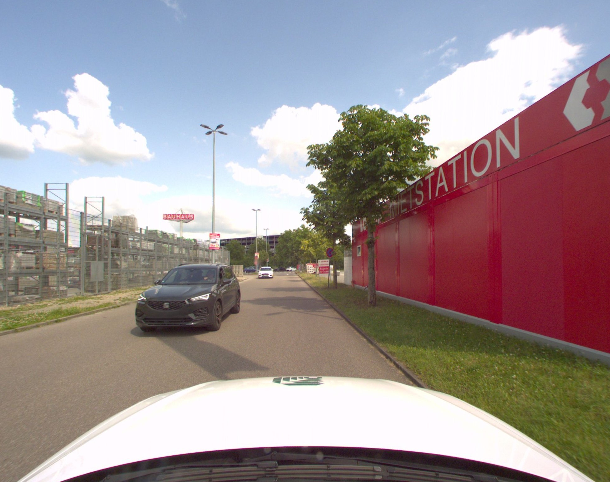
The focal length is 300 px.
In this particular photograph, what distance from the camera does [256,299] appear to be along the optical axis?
1386 centimetres

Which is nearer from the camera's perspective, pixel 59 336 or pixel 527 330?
pixel 527 330

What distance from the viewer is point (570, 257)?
13.7 ft

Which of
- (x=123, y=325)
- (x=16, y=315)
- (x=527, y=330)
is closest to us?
(x=527, y=330)

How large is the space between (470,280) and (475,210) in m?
1.40

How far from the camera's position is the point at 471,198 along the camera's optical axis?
6377mm

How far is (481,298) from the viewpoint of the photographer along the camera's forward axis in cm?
594

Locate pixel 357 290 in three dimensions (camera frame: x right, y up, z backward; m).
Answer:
(2.43, -2.30, -14.12)

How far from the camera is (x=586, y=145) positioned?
4.04m

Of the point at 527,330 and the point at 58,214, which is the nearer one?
the point at 527,330

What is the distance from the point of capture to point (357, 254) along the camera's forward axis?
16.4 meters

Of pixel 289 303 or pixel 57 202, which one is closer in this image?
pixel 289 303

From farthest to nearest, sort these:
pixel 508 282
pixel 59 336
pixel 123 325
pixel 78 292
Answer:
pixel 78 292, pixel 123 325, pixel 59 336, pixel 508 282

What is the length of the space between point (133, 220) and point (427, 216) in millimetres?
19656

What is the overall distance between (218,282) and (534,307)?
683 centimetres

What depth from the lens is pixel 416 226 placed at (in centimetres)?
903

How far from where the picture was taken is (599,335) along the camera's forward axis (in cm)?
372

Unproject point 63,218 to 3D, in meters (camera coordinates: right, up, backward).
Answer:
(-11.33, 1.00, -13.87)

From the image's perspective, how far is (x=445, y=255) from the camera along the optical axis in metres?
7.33

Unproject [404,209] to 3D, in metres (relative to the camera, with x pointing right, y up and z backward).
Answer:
(3.14, 0.96, -9.91)

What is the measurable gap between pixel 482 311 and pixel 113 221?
18553 millimetres

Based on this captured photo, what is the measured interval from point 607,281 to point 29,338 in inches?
411

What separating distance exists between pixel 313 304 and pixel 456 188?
6.91 m
